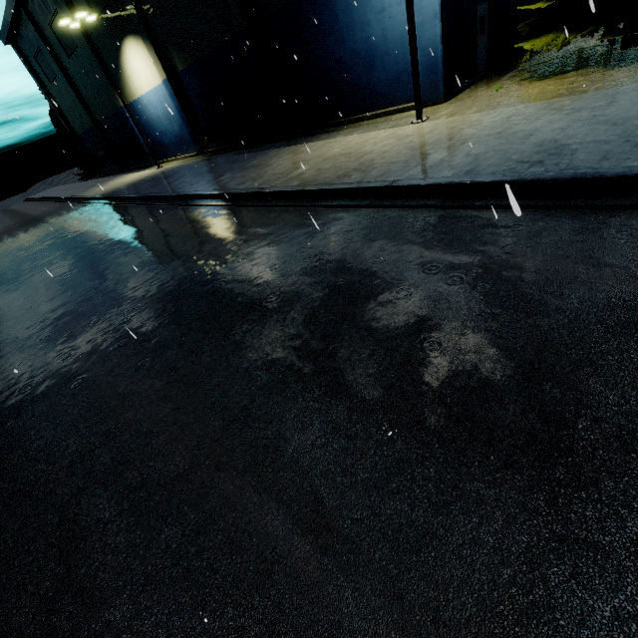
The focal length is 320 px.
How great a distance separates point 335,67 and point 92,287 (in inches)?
589

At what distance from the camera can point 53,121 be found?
147 feet

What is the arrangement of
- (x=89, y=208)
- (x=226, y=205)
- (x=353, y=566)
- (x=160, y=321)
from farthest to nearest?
(x=89, y=208) → (x=226, y=205) → (x=160, y=321) → (x=353, y=566)

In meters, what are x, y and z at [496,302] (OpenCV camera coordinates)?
(1.90, -0.18, 3.40)

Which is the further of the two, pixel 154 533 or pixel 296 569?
pixel 154 533

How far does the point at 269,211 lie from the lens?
8.40 meters

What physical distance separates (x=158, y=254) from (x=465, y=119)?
30.4 feet

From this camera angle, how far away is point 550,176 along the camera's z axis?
4680 mm

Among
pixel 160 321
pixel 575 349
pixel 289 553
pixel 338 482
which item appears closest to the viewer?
pixel 289 553

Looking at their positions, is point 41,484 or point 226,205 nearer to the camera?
point 41,484

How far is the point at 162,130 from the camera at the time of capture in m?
28.4

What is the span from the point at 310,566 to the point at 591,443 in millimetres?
2021

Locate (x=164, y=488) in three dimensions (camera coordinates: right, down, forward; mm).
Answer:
(-1347, 1486, 2789)

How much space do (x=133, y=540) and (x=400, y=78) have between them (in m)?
17.3

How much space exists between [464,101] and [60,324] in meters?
14.7

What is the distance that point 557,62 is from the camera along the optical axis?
12.6m

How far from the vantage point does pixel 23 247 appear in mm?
15516

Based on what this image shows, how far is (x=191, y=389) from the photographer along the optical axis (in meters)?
3.73

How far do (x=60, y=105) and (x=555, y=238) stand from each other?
5676cm

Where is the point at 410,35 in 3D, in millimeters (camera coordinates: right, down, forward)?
(2891, -8988, 10109)

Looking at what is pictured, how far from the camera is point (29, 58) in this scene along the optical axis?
37.3m

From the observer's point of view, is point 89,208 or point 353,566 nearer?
point 353,566

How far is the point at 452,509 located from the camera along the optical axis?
2.06 meters
